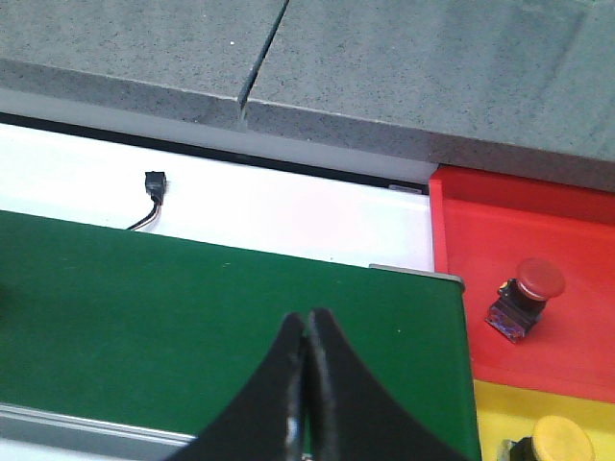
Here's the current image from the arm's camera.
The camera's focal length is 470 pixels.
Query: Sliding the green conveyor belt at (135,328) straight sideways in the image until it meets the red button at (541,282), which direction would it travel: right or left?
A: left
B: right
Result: B: right
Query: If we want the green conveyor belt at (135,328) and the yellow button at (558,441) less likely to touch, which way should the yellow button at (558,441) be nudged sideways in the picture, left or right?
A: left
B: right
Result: B: right
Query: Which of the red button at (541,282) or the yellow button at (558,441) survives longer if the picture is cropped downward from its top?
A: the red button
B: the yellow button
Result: B: the yellow button
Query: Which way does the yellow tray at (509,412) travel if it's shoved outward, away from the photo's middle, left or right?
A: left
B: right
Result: B: right
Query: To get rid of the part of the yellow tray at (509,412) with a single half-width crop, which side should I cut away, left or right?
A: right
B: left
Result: A: right
